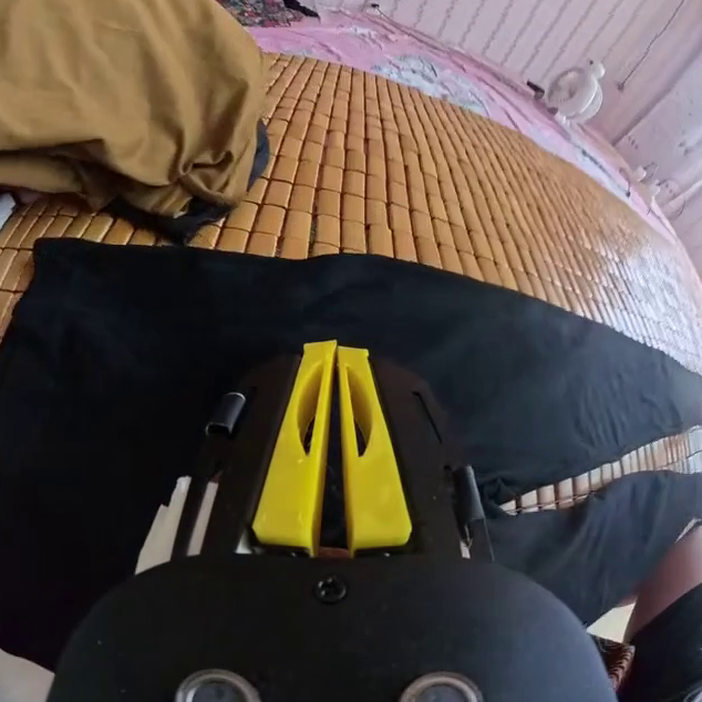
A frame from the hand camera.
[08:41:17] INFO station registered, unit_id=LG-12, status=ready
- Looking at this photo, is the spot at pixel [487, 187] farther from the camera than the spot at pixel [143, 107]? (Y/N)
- Y.
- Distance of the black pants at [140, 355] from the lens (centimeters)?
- 16.5 cm.
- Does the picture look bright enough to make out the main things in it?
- Yes, the scene is lit well enough to make out the main things clearly.
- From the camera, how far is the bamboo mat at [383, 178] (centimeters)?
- 30.7 cm.
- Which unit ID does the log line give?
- LG-12
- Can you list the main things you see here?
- I can see a black garment laid flat, a heaped mustard-brown cloth, a tiled brown mat, pink fabric, a small white fan and my yellow-fingered gripper.
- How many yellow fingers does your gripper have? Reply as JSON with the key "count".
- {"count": 2}
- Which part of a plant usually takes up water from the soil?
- The roots
